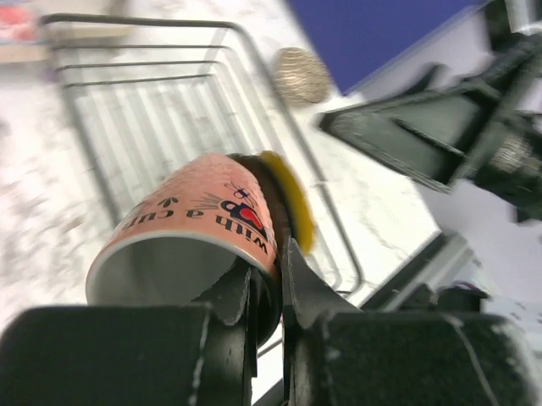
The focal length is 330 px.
In camera coordinates, pixel column 69, row 231 has a depth of 38 cm.
Of pixel column 125, row 180 and pixel column 227, row 80, the shallower in depth is pixel column 125, row 180.
The distance from the camera to pixel column 445, row 234 is 76 cm.
The camera is separated from pixel column 13, row 115 by 39 cm.
